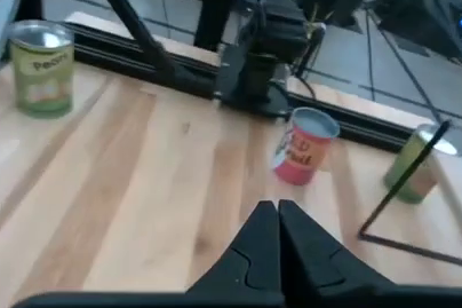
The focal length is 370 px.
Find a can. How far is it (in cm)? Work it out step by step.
Position in the image: (40, 39)
Edges: (41, 21), (41, 117)
Span in pixels = 117 - 21 = 96 px
Real span ~ 11.7 cm
Distance from the camera = focal length * real span / span in pixels = 370 * 11.7 / 96 = 45.1 cm
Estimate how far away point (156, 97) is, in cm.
57.8
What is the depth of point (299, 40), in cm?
53.6
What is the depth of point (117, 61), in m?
0.60
